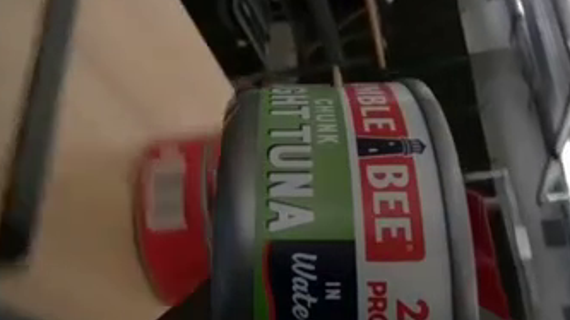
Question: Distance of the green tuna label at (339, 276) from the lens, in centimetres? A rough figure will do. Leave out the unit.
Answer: 7

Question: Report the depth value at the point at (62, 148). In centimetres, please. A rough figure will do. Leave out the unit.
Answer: 19

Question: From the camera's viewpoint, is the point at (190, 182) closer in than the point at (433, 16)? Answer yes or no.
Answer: yes

